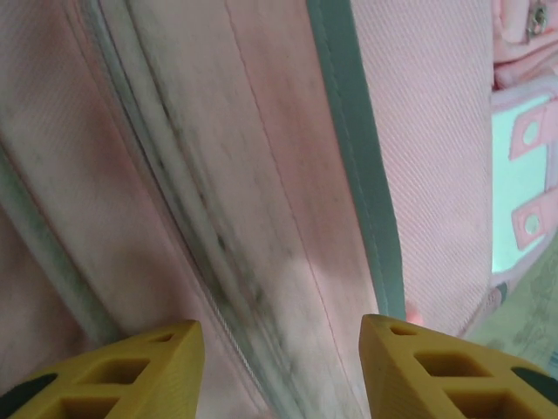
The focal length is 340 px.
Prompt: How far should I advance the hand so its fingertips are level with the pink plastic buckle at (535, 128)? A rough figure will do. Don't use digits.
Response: twelve centimetres

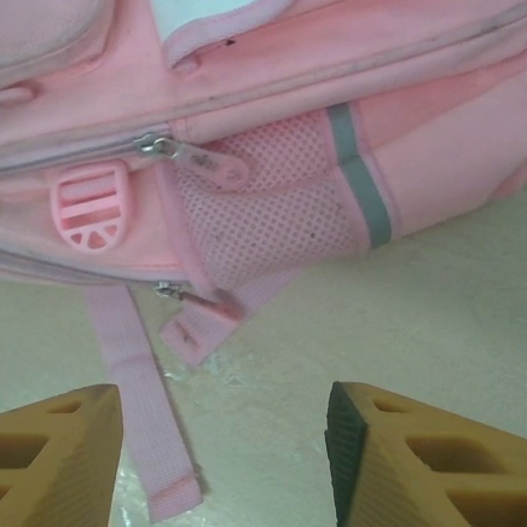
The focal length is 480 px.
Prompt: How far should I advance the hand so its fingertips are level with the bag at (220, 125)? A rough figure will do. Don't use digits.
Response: twelve centimetres

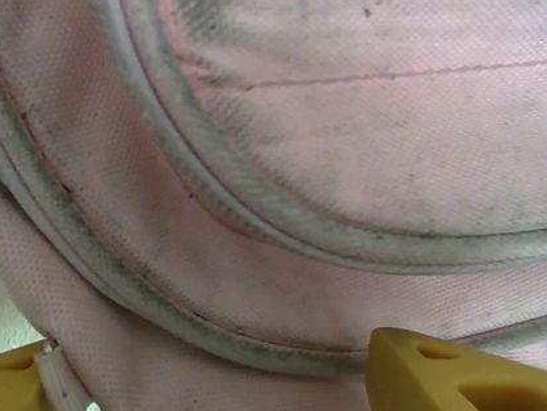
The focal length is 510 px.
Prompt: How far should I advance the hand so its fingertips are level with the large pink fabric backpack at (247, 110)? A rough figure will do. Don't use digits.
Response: one centimetre

